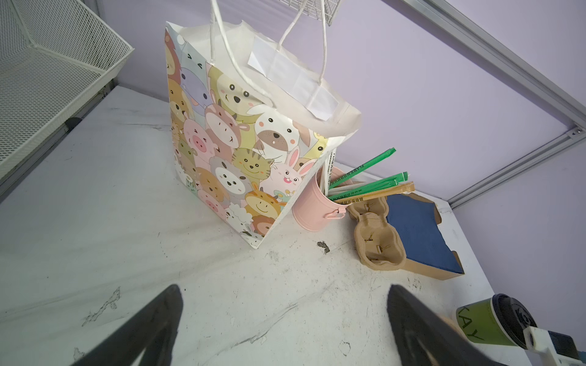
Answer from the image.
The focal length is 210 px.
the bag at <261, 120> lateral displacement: left: 24 millimetres
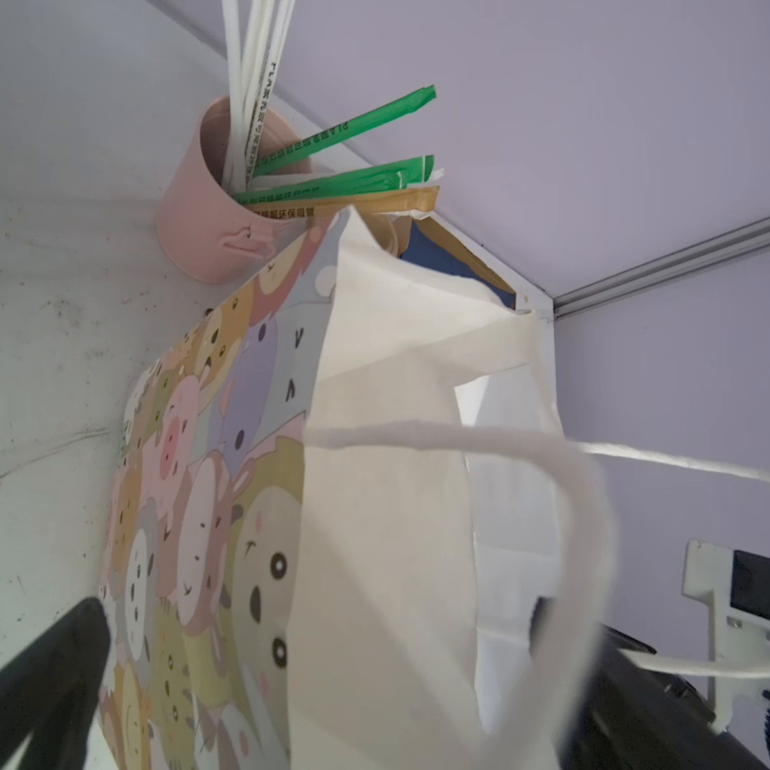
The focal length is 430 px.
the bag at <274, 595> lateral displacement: left: 12 millimetres
